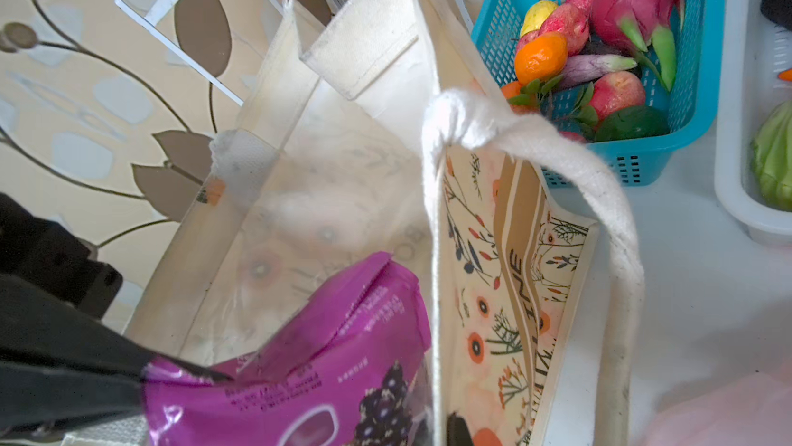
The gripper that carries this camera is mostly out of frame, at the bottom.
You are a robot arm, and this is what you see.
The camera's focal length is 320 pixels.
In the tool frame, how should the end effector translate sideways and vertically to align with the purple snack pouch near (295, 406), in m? left by 0.064 meters; down by 0.033 meters
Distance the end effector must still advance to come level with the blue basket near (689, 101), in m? about 0.226 meters
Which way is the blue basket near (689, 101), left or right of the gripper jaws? right
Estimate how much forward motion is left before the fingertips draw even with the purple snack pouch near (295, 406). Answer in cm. about 3.8 centimeters
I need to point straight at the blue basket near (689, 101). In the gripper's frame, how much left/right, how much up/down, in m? right by 0.209 meters; up by 0.075 meters
